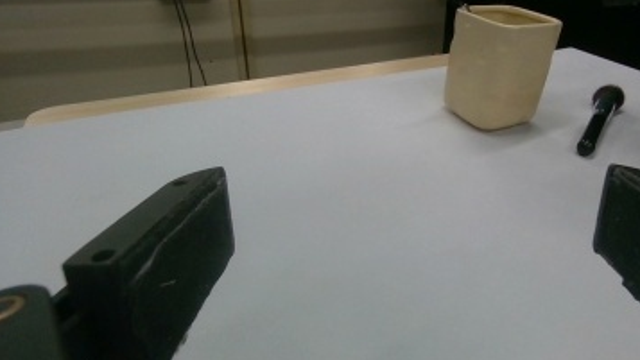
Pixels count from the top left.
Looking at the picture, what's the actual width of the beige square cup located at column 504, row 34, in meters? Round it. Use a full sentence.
The width across the beige square cup located at column 504, row 34 works out to 0.10 meters.

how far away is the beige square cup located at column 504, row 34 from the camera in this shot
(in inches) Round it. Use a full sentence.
Measured from the camera, the beige square cup located at column 504, row 34 is 13 inches away.

